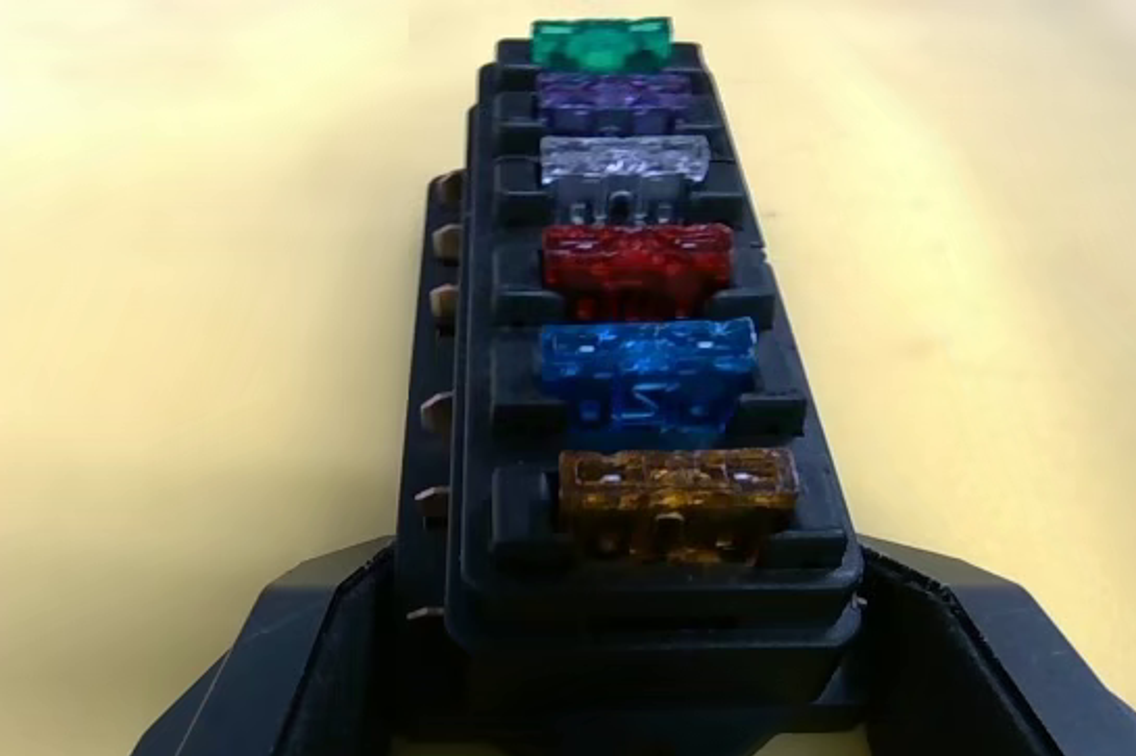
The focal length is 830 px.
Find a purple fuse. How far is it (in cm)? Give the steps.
Position in the image: (576, 103)
Endpoints: (538, 104), (688, 104)
Span in pixels = 688 - 538 = 150 px
True span ≈ 2.1 cm
Distance = focal length · true span / span in pixels = 830 · 2.1 / 150 = 11.6 cm
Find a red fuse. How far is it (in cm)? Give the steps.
Position in the image: (651, 271)
Endpoints: (545, 273), (730, 273)
Span in pixels = 730 - 545 = 185 px
True span ≈ 2.1 cm
Distance = focal length · true span / span in pixels = 830 · 2.1 / 185 = 9.4 cm
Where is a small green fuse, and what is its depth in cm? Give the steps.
Position in the image: (590, 46)
Endpoints: (532, 44), (670, 44)
Span in pixels = 670 - 532 = 138 px
True span ≈ 2.1 cm
Distance = focal length · true span / span in pixels = 830 · 2.1 / 138 = 12.6 cm
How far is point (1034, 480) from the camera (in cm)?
10.8
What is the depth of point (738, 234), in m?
0.11
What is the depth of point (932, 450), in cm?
11.2
